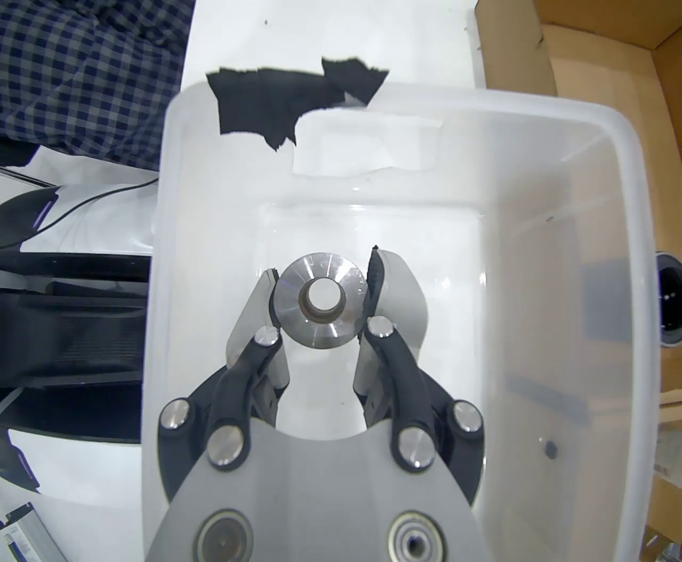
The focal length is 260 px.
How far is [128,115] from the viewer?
36.1 cm

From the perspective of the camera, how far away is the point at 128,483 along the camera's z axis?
1.277 feet

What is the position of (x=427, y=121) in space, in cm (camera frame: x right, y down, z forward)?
(4.2, -6.5, 10.8)

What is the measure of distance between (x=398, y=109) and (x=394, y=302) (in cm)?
7.9

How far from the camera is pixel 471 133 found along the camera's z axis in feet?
0.368

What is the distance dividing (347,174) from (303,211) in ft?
0.165

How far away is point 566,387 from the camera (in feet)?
0.392

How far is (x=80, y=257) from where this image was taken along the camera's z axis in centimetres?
41.3

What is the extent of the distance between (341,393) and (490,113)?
18.3 centimetres

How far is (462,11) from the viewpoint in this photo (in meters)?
0.211

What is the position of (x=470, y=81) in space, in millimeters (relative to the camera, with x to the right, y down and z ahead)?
(118, -162, 203)

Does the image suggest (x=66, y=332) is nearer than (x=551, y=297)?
No

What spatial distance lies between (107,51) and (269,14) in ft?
0.908

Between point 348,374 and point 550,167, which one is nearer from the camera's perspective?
point 550,167

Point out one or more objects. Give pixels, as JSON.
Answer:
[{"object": "clear plastic bin", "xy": [637, 223]}]

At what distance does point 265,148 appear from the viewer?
0.422 feet

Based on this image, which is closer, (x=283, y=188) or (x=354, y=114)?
(x=354, y=114)

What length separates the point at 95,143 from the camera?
1.206 ft
